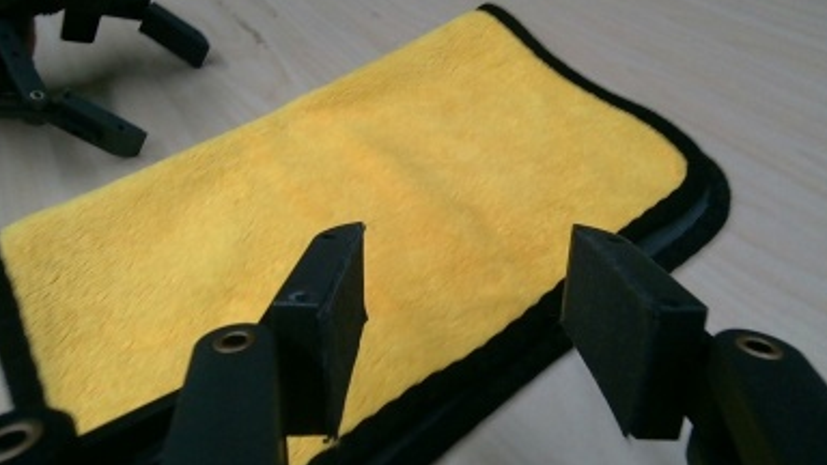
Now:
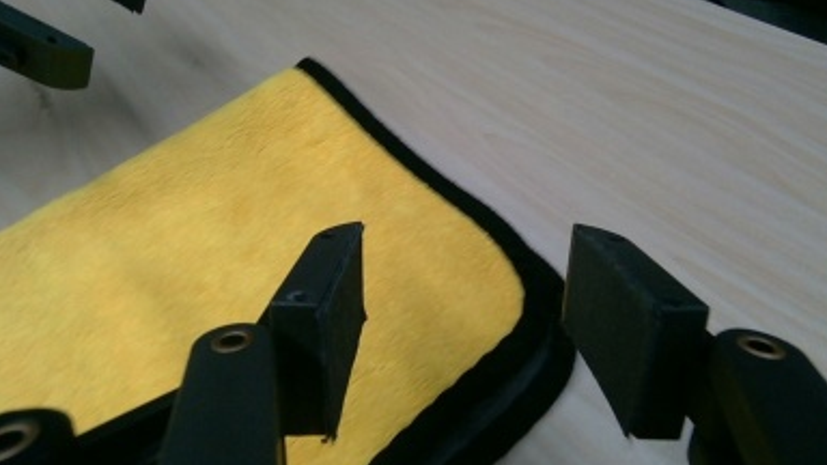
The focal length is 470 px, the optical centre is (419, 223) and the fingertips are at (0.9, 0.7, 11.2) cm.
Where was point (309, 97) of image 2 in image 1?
[492, 31]
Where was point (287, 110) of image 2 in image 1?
[475, 40]
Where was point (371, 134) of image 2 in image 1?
[543, 59]
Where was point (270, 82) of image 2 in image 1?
[459, 20]
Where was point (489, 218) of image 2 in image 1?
[649, 116]
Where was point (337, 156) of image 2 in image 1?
[517, 74]
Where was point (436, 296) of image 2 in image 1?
[614, 163]
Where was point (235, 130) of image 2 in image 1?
[436, 52]
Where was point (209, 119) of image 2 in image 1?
[415, 44]
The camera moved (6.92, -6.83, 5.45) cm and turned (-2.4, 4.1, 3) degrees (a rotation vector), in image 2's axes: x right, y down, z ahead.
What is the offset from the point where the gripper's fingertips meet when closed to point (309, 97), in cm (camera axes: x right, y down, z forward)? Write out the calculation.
In image 1: (492, 31)
Lens distortion: small
Without the rotation = (492, 31) rotated by (2.4, -4.1, -3) degrees = (448, 6)
Disparity in x = 448 − 309 = 139 px
Pixels from centre = 448 − 419 = 29 px
Depth = (focal length × move right − pixels from centre × move ahead) / disparity = (470 × 6.92 − 29 × 5.45) / 139 = (3252.4 − 158.05) / 139 = 3094.35 / 139 = 22.3 cm
Right of the camera = (x − centre x) × depth / focal length = (309 − 419) × 22.3 / 470 = -5.2 cm
Down from the camera = (y − centre y) × depth / focal length = (97 − 223) × 22.3 / 470 = -6.0 cm
From the fingertips = (right, down, depth) − fingertips = (-5.2, -6.0, 22.3) − (0.9, 0.7, 11.2) = (-6.1, -6.7, 11.1) cm
Between the fingers? no
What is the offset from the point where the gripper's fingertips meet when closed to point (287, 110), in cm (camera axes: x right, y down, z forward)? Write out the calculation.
In image 1: (475, 40)
Lens distortion: small
Without the rotation = (475, 40) rotated by (2.4, -4.1, -3) degrees = (432, 16)
Disparity in x = 432 − 287 = 145 px
Pixels from centre = 432 − 419 = 13 px
Depth = (focal length × move right − pixels from centre × move ahead) / disparity = (470 × 6.92 − 13 × 5.45) / 145 = (3252.4 − 70.85) / 145 = 3181.55 / 145 = 21.9 cm
Right of the camera = (x − centre x) × depth / focal length = (287 − 419) × 21.9 / 470 = -6.2 cm
Down from the camera = (y − centre y) × depth / focal length = (110 − 223) × 21.9 / 470 = -5.3 cm
From the fingertips = (right, down, depth) − fingertips = (-6.2, -5.3, 21.9) − (0.9, 0.7, 11.2) = (-7.1, -6.0, 10.7) cm
Between the fingers? no
